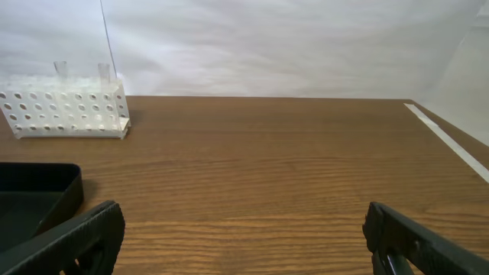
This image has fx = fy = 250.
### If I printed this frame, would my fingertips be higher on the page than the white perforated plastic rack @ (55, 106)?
No.

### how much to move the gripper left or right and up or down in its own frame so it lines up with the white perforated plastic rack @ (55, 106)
Left 31.5 centimetres; down 7.1 centimetres.

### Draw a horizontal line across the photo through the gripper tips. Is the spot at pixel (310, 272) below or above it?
Below.

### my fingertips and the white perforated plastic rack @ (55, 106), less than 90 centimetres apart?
Yes.

